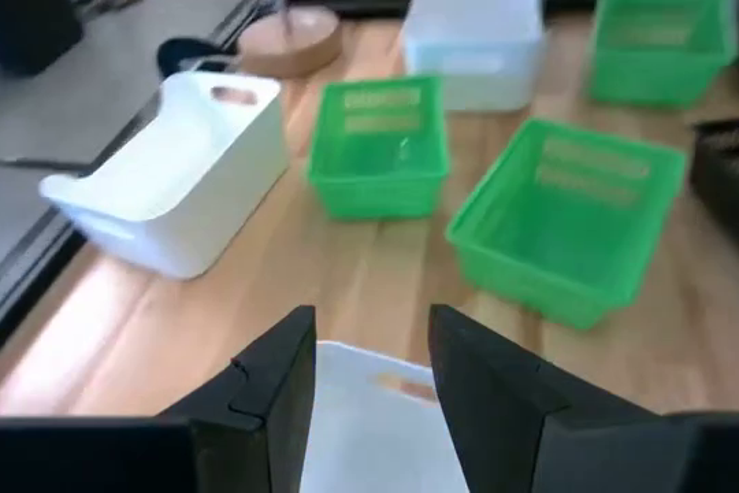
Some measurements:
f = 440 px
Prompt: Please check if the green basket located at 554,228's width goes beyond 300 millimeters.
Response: No

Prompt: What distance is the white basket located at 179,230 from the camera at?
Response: The depth of the white basket located at 179,230 is 336 millimeters.

